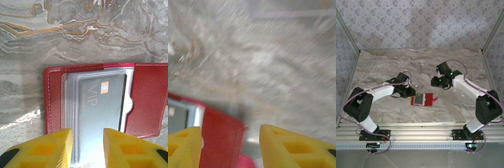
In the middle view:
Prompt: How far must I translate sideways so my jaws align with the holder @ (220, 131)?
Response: 11 mm left.

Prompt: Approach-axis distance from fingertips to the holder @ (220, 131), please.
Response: 75 mm.

